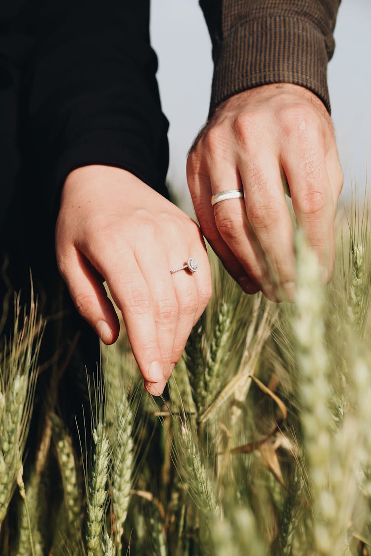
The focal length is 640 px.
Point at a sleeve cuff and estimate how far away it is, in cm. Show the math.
Position in the image: (270, 58)
Edge pixels: (214, 66), (327, 50)
Apparent size = √((327 - 214)² + (66 - 50)²) = 114 px
True size ≈ 8.2 cm
Depth = focal length · true size / apparent size = 640 · 8.2 / 114 = 46.0 cm
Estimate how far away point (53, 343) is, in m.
0.56
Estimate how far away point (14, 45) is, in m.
0.57
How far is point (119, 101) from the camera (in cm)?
46.9
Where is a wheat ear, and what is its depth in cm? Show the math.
Position in the image: (69, 480)
Edge pixels: (56, 415), (77, 551)
Apparent size = √((77 - 56)² + (551 - 415)²) = 138 px
True size ≈ 9.3 cm
Depth = focal length · true size / apparent size = 640 · 9.3 / 138 = 43.1 cm
